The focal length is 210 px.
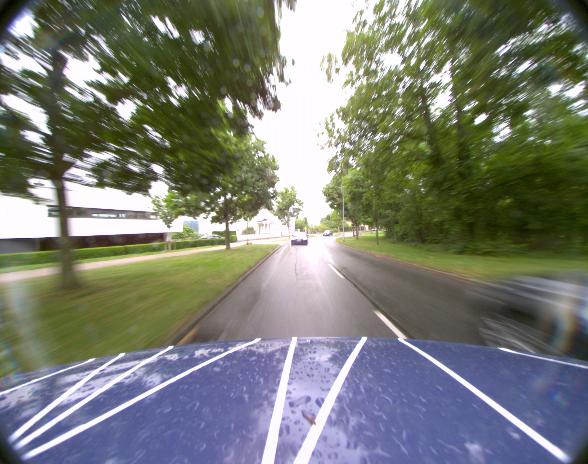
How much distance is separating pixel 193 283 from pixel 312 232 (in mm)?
55789

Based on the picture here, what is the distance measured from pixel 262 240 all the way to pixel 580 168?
31878 millimetres

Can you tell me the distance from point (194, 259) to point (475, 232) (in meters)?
14.8

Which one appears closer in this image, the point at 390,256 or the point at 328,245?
the point at 390,256

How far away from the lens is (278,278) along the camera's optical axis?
7.38 meters

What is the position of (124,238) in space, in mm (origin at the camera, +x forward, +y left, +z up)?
(27998, 23163, -618)

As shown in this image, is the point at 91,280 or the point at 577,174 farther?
the point at 577,174

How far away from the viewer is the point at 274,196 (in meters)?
15.2

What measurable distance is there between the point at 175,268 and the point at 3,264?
15146 mm

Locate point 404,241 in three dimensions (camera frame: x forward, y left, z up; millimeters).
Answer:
(23636, -12467, -834)

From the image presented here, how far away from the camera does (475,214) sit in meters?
10.5

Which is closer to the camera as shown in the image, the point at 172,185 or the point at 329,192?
the point at 172,185

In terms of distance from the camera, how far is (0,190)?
181 inches

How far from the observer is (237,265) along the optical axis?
8.96 meters

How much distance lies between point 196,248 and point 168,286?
57.5ft

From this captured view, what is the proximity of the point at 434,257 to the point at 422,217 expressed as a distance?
8644 millimetres

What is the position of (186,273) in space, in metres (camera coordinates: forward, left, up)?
(7.26, 3.81, -1.37)

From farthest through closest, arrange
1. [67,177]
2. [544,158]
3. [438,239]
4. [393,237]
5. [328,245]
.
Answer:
[393,237] > [328,245] > [438,239] > [544,158] > [67,177]

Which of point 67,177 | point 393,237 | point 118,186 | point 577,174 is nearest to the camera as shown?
point 67,177

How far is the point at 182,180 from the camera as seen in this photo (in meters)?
6.28

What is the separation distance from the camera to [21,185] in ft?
15.7

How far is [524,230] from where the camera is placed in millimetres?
10322

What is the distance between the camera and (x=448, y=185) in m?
9.89
